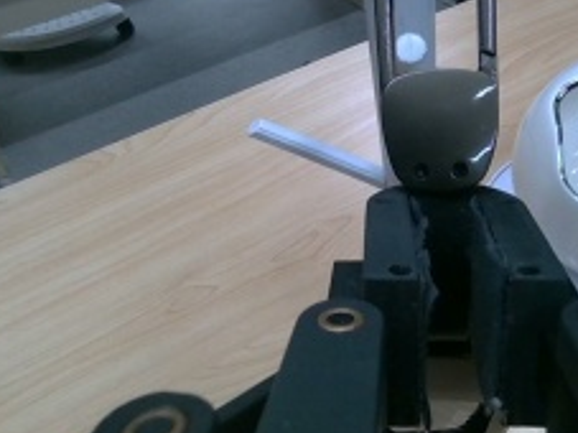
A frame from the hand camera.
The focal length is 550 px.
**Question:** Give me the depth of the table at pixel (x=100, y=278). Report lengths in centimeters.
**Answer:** 38 cm

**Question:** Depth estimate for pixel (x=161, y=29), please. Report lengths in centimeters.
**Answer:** 193 cm

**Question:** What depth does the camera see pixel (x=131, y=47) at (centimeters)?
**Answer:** 187 cm

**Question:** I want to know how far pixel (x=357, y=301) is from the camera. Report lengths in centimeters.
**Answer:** 8 cm

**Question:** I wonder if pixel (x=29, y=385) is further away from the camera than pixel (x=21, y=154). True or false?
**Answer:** False

